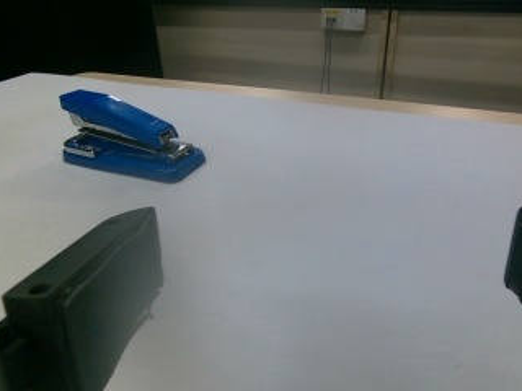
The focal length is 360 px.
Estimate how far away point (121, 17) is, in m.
1.14
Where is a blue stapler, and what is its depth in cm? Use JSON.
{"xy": [126, 144], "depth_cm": 30.6}
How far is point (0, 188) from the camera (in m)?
0.29
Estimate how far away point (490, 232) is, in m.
0.23
